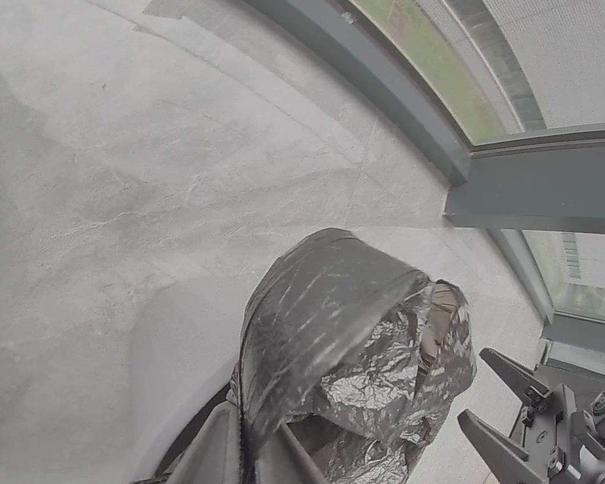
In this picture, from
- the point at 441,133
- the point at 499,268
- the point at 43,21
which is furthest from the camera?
the point at 499,268

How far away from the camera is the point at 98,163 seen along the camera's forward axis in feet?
0.826

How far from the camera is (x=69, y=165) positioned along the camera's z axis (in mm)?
234

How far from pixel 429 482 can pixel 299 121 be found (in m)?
1.145

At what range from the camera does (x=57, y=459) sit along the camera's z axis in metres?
0.226

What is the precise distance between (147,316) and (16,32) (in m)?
0.359

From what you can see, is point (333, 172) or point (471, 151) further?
point (471, 151)

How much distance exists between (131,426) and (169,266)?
0.211 meters

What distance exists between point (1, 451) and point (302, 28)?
2.238 feet

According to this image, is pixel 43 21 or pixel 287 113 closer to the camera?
pixel 43 21

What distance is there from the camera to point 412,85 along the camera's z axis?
46.8cm

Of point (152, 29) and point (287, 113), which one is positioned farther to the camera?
point (287, 113)

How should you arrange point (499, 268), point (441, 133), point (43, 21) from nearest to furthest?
point (43, 21)
point (441, 133)
point (499, 268)

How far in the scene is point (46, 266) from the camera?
0.227 metres

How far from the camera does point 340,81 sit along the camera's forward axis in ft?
1.416

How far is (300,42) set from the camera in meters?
0.386

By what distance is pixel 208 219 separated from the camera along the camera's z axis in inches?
12.88

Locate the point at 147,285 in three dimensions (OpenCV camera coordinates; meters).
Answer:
(-0.168, 0.048, 0.291)

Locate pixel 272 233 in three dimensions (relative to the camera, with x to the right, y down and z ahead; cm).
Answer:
(-3.8, -1.1, 37.9)

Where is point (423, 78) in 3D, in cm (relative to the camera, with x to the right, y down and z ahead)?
(22.2, -28.6, 47.8)

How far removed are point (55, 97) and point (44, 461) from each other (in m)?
0.434

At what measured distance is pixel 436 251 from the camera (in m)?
0.604

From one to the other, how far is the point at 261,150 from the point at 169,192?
128 mm
